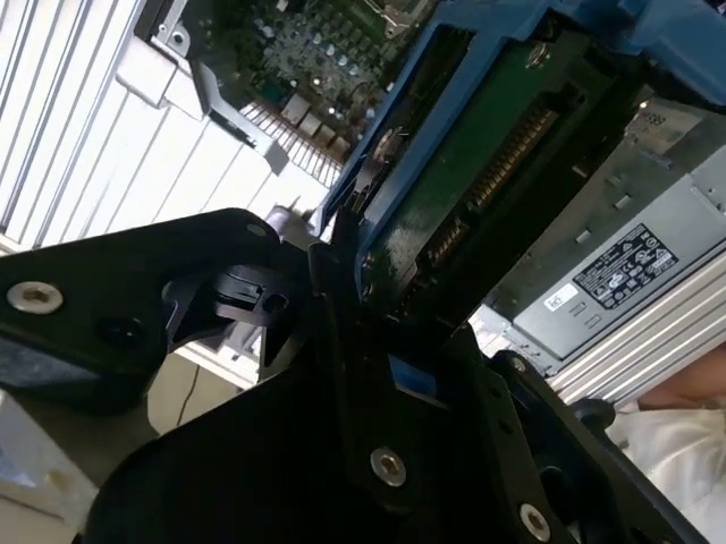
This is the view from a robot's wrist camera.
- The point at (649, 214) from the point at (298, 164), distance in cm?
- Approximately 25.6 cm
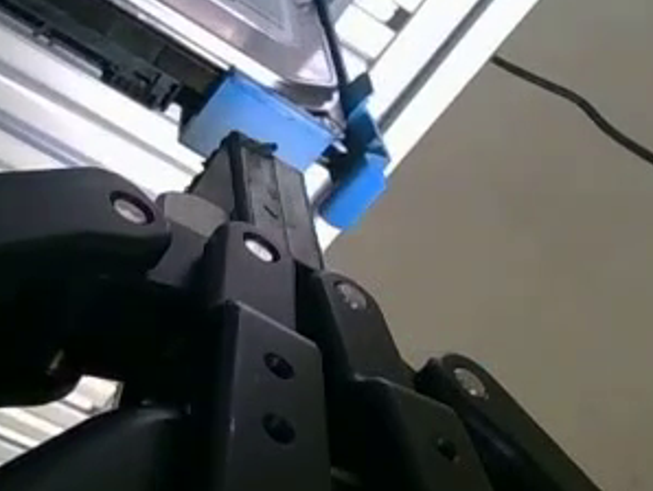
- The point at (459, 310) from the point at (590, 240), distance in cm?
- Approximately 23.2 cm
